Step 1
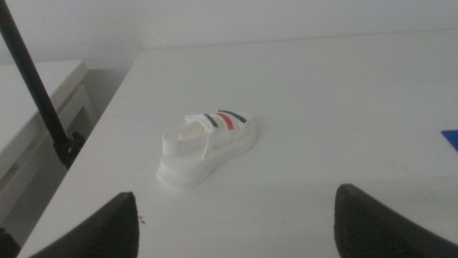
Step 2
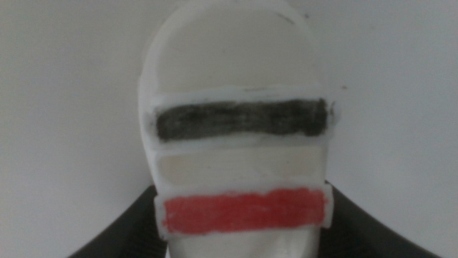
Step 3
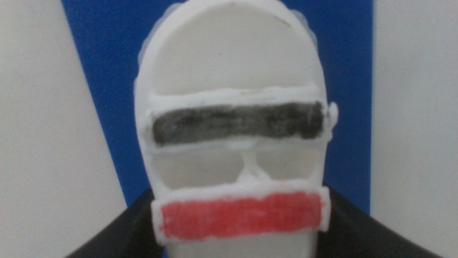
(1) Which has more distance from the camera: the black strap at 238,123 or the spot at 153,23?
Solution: That's the spot at 153,23.
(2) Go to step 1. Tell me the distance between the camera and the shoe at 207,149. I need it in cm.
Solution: About 32.5 cm from the camera.
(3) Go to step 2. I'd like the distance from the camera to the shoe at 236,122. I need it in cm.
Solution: 8.0 cm from the camera.
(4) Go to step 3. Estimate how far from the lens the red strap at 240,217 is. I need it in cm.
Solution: 8.2 cm.
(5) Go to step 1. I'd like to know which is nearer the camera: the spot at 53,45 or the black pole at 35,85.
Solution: The black pole at 35,85 is closest.
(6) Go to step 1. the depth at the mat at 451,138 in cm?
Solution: Looks like 34.3 cm.
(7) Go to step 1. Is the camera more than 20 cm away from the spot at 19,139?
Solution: Yes.
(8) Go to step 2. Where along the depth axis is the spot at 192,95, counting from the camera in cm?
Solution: It's about 8.1 cm away.
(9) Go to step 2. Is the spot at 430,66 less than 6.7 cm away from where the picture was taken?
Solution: No.
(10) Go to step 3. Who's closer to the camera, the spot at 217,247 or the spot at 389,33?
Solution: I'd say the spot at 217,247.
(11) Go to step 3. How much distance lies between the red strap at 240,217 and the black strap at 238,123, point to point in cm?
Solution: approx 2.4 cm
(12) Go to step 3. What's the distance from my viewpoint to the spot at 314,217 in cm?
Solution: About 8.8 cm.
